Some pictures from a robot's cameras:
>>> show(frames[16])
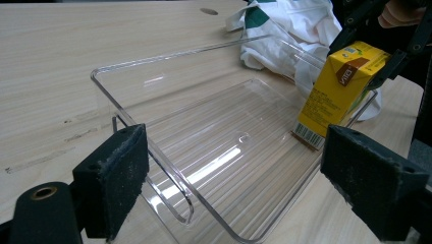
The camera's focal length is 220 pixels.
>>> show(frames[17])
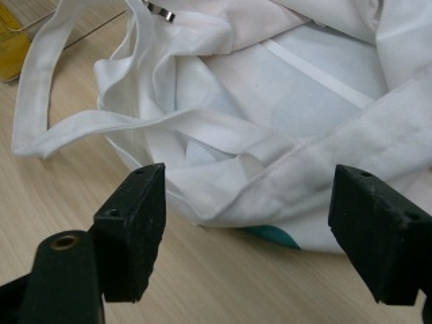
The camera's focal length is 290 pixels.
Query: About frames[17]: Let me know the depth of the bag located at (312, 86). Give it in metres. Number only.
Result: 0.236
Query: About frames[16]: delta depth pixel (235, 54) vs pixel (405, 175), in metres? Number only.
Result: 0.356
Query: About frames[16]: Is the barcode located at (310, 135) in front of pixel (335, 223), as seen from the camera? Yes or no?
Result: No.
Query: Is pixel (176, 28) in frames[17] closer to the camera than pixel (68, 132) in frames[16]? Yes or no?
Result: No.
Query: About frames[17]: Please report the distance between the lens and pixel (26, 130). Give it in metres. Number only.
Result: 0.233
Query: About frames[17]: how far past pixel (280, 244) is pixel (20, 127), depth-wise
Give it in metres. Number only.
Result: 0.051
